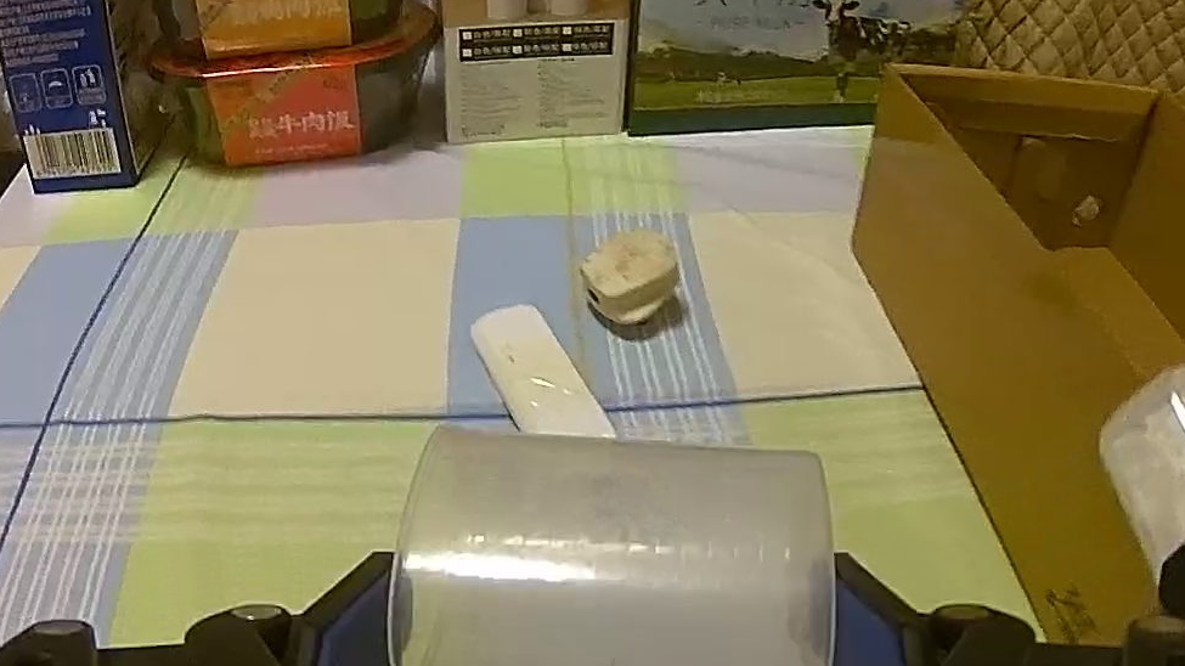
> A puck slides from the open corrugated cardboard box at (x=988, y=297) horizontally toward the left border of the image. Will it go over the image's central vertical line?
[A] yes
[B] no
A
> In a nearest-first ordering of the translucent plastic cup and the flat white oblong bar by distance from the camera, would placing the flat white oblong bar first be wrong or correct?
[A] wrong
[B] correct
A
> Sorting items by how far they are from the camera, closest first, does the translucent plastic cup come after the rounded cream plug?
[A] yes
[B] no
B
> If you cropped rows off the bottom of the photo one at a time, which of the flat white oblong bar or the translucent plastic cup would disappear first?
[A] the translucent plastic cup
[B] the flat white oblong bar
A
